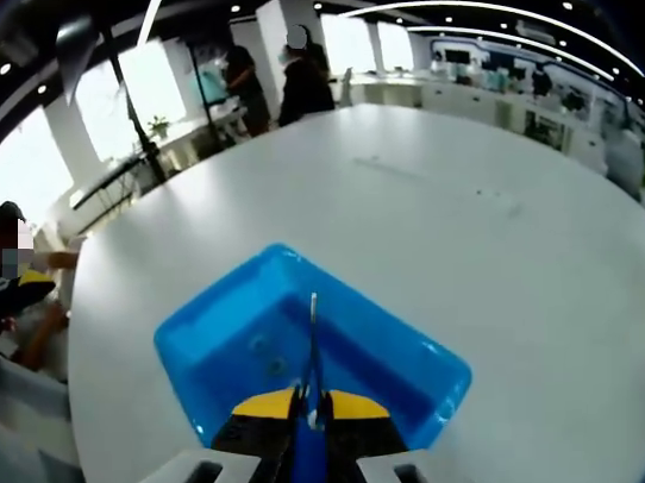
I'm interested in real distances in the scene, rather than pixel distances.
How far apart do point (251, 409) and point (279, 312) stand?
13.6 centimetres

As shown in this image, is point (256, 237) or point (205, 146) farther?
point (205, 146)

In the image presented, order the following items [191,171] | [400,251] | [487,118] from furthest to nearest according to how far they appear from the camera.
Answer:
[487,118], [191,171], [400,251]

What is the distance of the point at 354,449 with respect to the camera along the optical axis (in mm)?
53

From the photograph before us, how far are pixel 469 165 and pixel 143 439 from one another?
1.937ft

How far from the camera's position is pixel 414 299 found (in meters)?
0.20

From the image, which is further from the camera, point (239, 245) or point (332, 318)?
point (239, 245)

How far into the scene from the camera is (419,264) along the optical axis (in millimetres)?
232

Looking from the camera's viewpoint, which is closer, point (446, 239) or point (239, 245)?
point (446, 239)

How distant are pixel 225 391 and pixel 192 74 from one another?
199.1 cm

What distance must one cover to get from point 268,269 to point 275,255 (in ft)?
0.04

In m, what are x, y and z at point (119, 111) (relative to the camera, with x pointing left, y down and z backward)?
(2.720, -1.924, -2.281)

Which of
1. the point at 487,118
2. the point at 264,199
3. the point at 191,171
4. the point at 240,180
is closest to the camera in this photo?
the point at 264,199

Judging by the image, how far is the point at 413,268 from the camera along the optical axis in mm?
230

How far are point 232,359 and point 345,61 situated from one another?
16.613 feet

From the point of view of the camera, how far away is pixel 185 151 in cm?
235.9

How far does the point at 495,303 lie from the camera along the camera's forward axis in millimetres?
181

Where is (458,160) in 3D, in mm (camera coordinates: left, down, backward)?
(-264, -164, -421)

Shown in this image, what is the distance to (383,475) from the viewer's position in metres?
0.04

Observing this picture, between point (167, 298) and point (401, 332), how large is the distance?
0.25 meters

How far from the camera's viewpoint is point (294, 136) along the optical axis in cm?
68.3

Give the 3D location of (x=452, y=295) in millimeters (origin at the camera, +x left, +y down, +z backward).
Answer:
(-116, 45, -198)

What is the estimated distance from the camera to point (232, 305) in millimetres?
183
